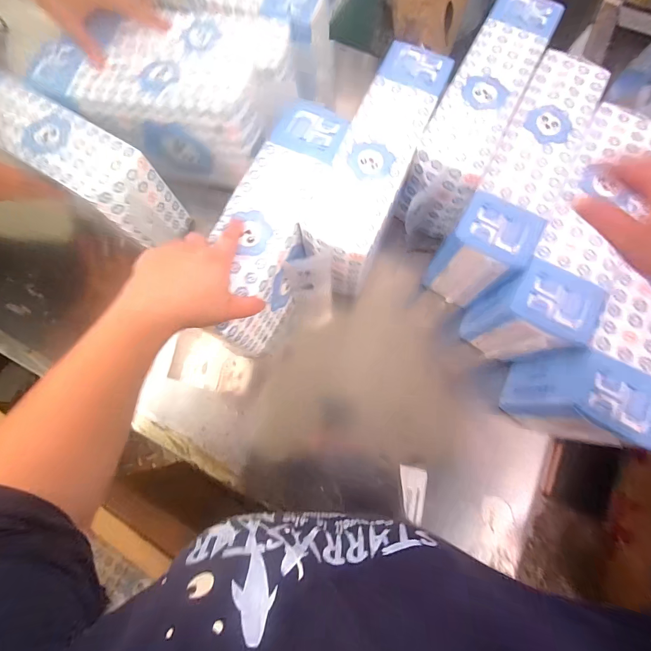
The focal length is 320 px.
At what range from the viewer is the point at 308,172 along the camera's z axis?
39.5 centimetres

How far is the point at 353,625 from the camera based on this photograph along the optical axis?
0.181 m

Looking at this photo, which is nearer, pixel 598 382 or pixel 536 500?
pixel 598 382

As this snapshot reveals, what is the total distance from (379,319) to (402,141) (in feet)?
1.124

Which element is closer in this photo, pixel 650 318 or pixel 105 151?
pixel 650 318

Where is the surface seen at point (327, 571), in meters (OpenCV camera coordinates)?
(0.002, 0.158, 0.213)

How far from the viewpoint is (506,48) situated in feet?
1.394

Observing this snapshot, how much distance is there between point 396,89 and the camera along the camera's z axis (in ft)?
1.347

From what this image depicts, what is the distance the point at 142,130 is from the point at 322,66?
0.291 meters

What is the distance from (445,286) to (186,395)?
16.20 inches

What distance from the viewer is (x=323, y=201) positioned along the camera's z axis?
1.266ft

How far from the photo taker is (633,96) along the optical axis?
4.308 feet

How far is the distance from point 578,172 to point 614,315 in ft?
0.575

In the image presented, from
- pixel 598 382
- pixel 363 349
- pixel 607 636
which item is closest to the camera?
pixel 607 636

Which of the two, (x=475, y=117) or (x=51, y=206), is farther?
(x=51, y=206)

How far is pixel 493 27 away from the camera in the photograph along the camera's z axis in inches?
17.00

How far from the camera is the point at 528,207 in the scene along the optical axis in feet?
1.221

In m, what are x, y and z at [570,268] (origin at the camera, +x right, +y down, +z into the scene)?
(0.277, -0.064, 0.356)

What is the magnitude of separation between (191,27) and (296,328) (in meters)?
0.469

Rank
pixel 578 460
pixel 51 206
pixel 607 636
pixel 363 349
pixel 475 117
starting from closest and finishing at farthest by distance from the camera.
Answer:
pixel 607 636 < pixel 475 117 < pixel 578 460 < pixel 363 349 < pixel 51 206

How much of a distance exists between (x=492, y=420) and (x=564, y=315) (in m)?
0.285

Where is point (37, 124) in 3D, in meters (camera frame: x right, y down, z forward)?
(-0.365, -0.256, 0.417)

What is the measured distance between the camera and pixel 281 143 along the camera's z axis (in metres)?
0.406
